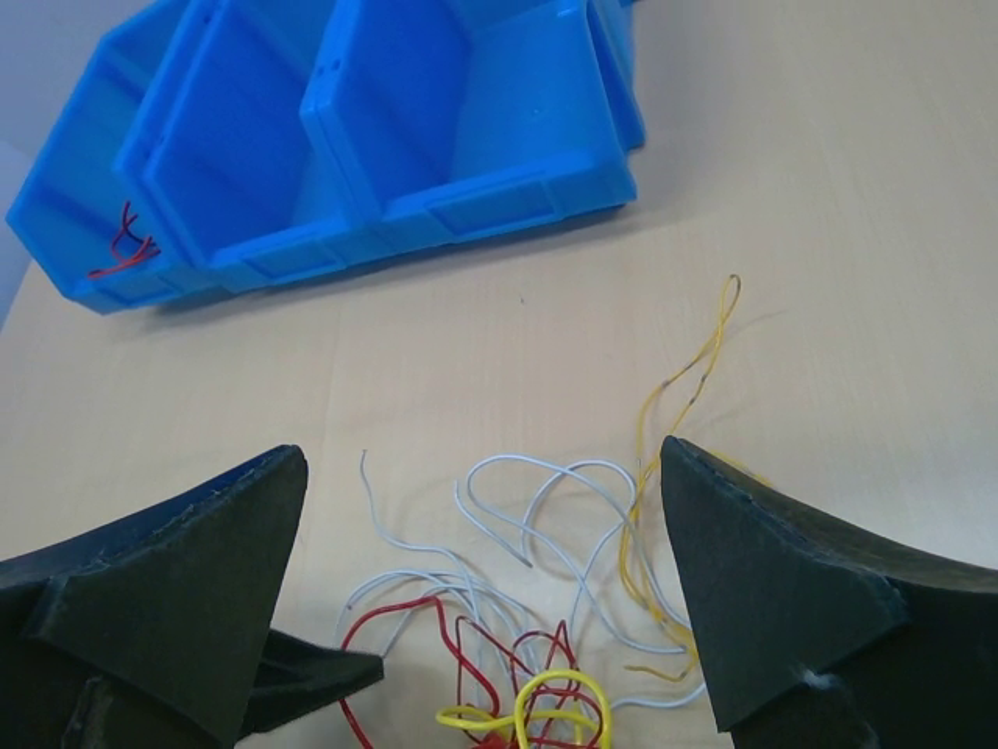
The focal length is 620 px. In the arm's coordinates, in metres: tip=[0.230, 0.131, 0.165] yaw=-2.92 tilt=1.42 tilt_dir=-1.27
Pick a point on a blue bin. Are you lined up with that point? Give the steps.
Blue bin: at (470, 117)
Going straight down, the gripper lands at: (652, 576)
Offset right in the image ≈ -0.085 m
Offset up in the image ≈ 0.326 m
Image right, in the arm's axes = (cos(yaw), sin(yaw)) = (cos(-2.92), sin(-2.92)) = (-0.976, -0.220)
Image up, in the arm's axes = (-sin(yaw), cos(yaw)) = (0.220, -0.976)
Move = offset right × image right + offset up × image up = -0.085 × (-0.976, -0.220) + 0.326 × (0.220, -0.976) = (0.155, -0.299) m
Target = tip + move = (0.230, 0.131) + (0.155, -0.299) = (0.385, -0.168) m
Distance to move = √(0.155² + (-0.299)²) = 0.337 m
Lined up (within 0.02 m)? 0.337 ≥ 0.02, so no
